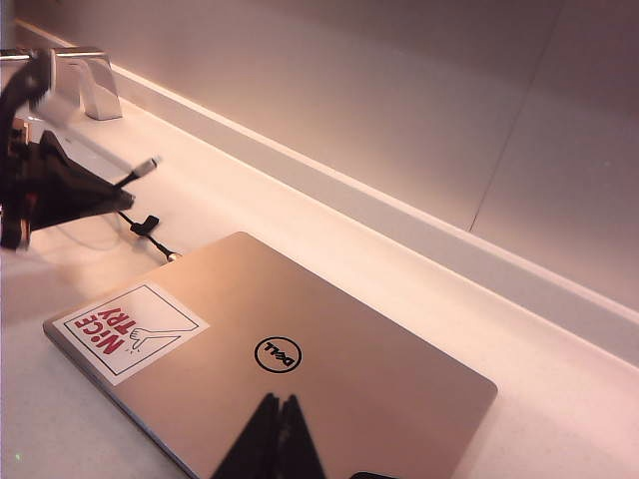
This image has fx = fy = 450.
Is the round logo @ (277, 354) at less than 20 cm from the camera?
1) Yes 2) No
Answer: 2)
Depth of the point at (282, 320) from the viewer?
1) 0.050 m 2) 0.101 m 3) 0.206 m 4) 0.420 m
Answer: 4)
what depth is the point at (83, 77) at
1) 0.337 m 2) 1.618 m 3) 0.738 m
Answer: 3)
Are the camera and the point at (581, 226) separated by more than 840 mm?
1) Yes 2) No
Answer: 2)
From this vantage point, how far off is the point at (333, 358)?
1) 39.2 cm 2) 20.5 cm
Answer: 1)
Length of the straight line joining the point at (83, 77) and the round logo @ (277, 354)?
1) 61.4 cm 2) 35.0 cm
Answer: 1)
